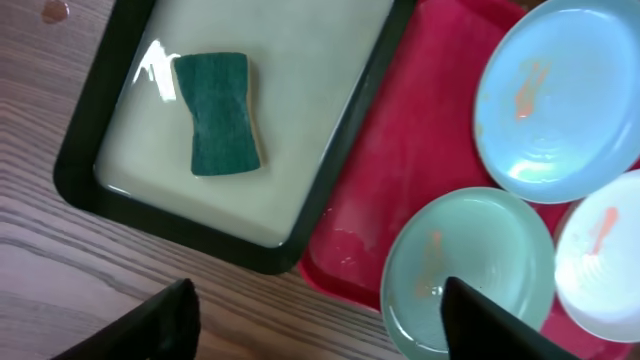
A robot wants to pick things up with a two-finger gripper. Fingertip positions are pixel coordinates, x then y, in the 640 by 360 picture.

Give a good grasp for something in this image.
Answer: [[179, 119], [265, 111]]

